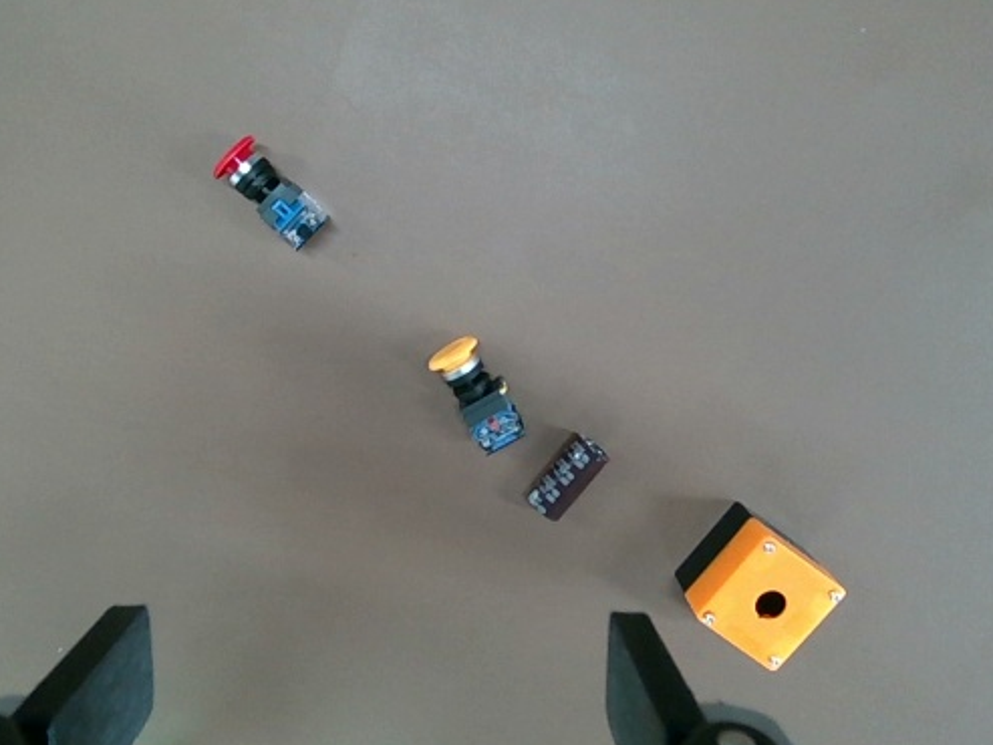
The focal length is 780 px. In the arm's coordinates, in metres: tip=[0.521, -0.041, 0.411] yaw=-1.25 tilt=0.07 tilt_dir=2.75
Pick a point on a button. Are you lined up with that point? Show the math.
Button: at (266, 194)
Spot straight below the gripper: (442, 335)
Gap right in the image ≈ -0.117 m
Gap up in the image ≈ 0.102 m
Image right, in the arm's axes = (cos(yaw), sin(yaw)) = (cos(-1.25), sin(-1.25)) = (0.315, -0.949)
Image up, in the arm's axes = (-sin(yaw), cos(yaw)) = (0.949, 0.315)
Move = gap right × image right + gap up × image up = -0.117 × (0.315, -0.949) + 0.102 × (0.949, 0.315) = (0.060, 0.143) m
Goal = tip + move = (0.521, -0.041) + (0.060, 0.143) = (0.581, 0.102) m
Length of the move = √(0.060² + 0.143²) = 0.155 m
Lined up (within 0.02 m)? 0.155 ≥ 0.02, so no
